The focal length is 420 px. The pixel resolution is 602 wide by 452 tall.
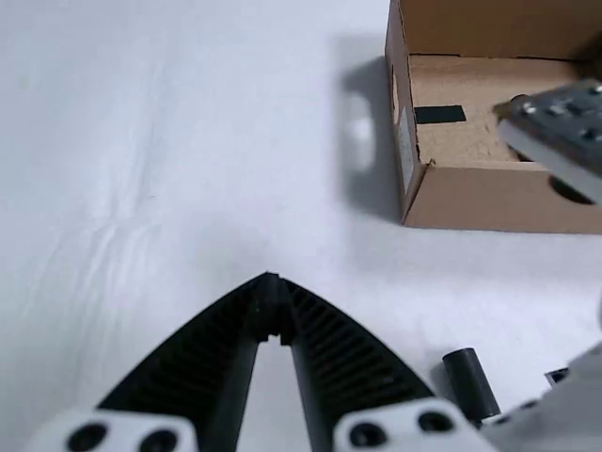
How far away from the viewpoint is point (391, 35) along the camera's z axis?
13.58 inches

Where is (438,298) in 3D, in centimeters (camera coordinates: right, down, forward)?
(8.3, 4.4, 25.9)

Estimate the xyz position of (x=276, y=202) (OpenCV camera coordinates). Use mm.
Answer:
(-18, -16, 300)

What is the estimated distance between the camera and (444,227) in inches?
11.07

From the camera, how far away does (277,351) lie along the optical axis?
0.24 m

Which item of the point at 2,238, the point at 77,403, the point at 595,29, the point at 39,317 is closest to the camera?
the point at 77,403

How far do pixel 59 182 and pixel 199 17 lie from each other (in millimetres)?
231

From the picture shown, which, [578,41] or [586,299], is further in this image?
[578,41]

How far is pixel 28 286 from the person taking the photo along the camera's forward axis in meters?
0.26

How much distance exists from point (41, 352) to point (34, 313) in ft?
0.09

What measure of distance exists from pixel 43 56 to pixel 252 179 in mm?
255

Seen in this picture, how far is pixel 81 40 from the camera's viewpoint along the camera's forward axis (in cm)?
41.1

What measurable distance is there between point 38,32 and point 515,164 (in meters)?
0.45

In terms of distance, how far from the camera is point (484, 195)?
0.25 meters

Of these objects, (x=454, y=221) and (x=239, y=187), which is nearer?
(x=454, y=221)

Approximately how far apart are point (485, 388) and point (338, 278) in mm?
99

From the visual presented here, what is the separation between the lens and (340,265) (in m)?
0.27

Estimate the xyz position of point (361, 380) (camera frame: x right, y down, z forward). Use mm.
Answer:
(13, 33, 90)

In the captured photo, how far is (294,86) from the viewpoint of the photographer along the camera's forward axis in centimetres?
37.4

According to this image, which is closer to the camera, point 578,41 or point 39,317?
point 39,317

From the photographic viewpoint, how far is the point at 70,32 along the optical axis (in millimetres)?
419

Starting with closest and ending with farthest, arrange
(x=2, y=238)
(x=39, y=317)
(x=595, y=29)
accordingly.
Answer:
1. (x=39, y=317)
2. (x=2, y=238)
3. (x=595, y=29)

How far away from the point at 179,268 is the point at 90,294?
0.05 m
